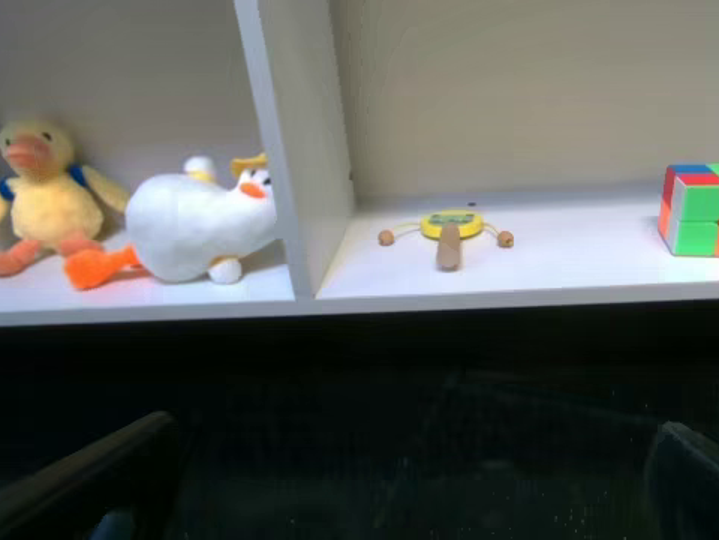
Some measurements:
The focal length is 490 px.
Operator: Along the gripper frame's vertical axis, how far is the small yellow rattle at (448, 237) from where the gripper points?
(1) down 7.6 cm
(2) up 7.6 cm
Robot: 1
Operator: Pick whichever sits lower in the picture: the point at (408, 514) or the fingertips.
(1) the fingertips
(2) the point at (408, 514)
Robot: 2
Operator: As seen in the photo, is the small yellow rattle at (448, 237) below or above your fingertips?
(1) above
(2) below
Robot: 1
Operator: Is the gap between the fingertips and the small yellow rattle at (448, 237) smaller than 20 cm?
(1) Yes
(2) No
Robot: 2
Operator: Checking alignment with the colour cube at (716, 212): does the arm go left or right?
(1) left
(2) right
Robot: 2
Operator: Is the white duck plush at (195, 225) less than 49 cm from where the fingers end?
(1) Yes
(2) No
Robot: 1
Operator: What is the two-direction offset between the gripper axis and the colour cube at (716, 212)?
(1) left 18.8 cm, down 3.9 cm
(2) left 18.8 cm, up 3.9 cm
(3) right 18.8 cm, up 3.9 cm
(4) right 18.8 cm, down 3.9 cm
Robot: 4
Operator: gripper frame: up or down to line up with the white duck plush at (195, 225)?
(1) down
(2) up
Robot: 1
